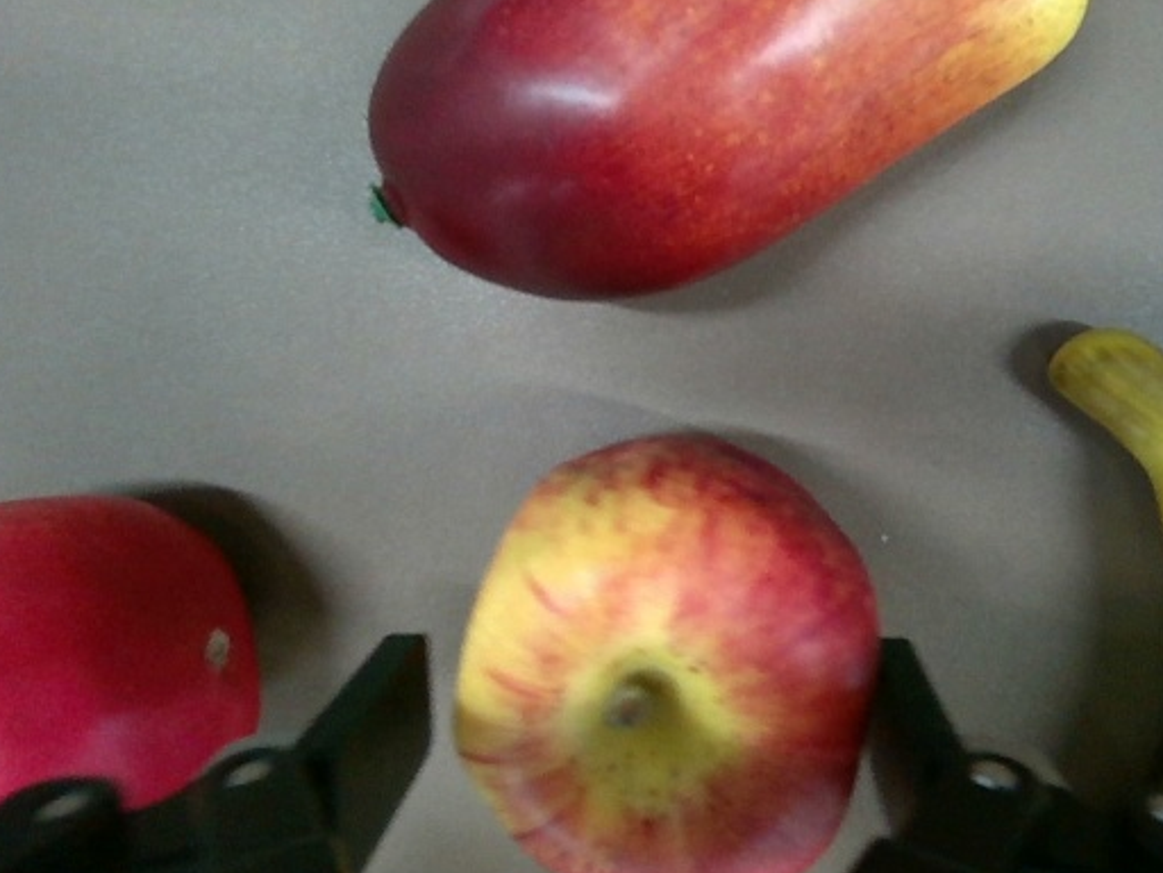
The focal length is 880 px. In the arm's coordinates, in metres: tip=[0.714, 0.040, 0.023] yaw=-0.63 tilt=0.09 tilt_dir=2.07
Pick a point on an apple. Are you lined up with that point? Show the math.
Apple: at (666, 671)
Where the gripper would land: (647, 697)
Gap right in the picture ≈ 0.008 m
Gap up in the picture ≈ 0.018 m
Picture right, in the arm's axes = (cos(yaw), sin(yaw)) = (cos(-0.63), sin(-0.63)) = (0.808, -0.589)
Picture up, in the arm's axes = (-sin(yaw), cos(yaw)) = (0.589, 0.808)
Move = gap right × picture right + gap up × picture up = 0.008 × (0.808, -0.589) + 0.018 × (0.589, 0.808) = (0.017, 0.010) m
Goal = tip + move = (0.714, 0.040) + (0.017, 0.010) = (0.731, 0.050) m
Distance to move = √(0.017² + 0.010²) = 0.01972 m
Lined up (within 0.02 m)? 0.01972 < 0.02, so yes
